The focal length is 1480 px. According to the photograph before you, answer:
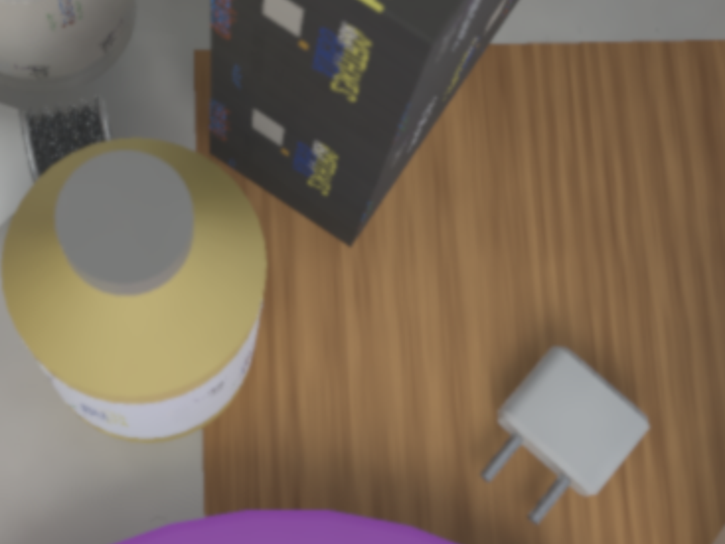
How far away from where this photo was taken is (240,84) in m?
0.400

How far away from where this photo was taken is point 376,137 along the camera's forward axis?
374mm

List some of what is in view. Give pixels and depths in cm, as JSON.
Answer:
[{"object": "plug", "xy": [567, 426], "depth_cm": 46.1}]

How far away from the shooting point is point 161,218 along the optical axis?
12.59 inches

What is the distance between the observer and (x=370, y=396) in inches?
18.57

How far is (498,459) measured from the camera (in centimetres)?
46.2

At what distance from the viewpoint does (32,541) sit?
1.483 feet
